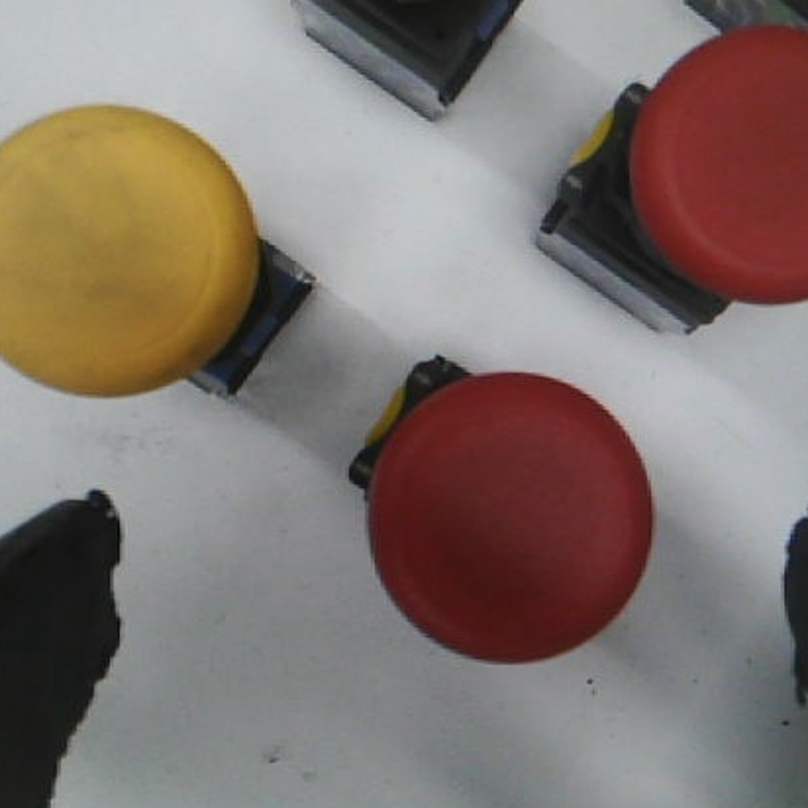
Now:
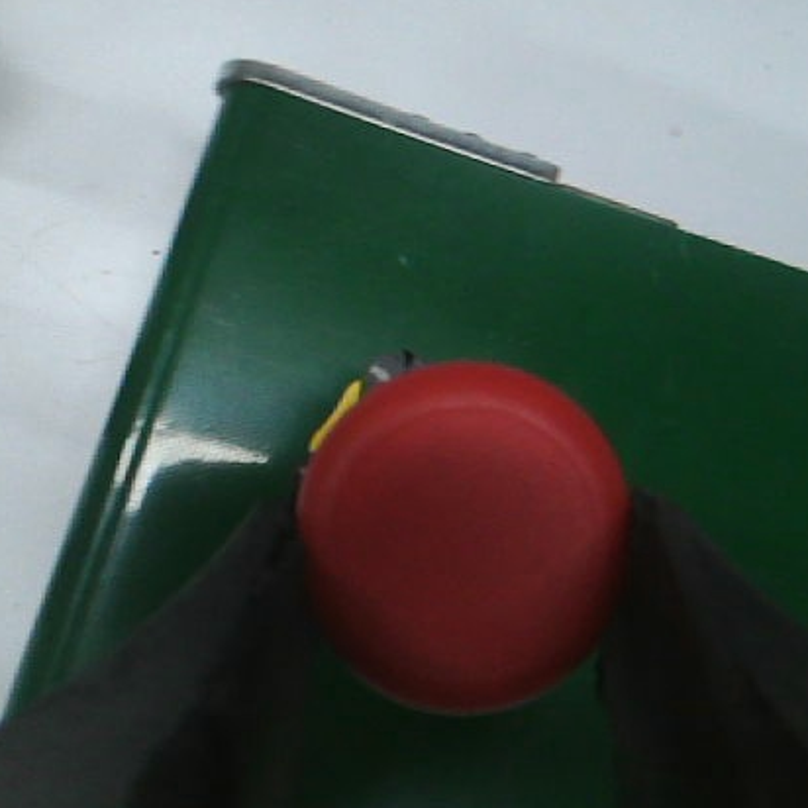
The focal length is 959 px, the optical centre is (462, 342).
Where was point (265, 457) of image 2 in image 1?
out of view
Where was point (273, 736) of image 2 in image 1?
on the gripper
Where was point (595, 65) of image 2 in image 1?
out of view
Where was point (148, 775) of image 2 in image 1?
on the gripper
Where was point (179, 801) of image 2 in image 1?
on the gripper
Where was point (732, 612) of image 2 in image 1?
on the gripper
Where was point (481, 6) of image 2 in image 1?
out of view
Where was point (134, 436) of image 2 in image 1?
out of view
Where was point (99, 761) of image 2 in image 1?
on the gripper
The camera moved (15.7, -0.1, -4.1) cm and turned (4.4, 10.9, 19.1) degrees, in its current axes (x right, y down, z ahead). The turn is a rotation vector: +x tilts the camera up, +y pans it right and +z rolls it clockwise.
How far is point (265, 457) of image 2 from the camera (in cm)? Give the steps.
Match in image 1: out of view, so can't triangulate
Estimated depth ≈ 20.3 cm
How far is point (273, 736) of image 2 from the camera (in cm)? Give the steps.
Match in image 1: it moves with the camera, so can't triangulate
Estimated depth ≈ 10.2 cm
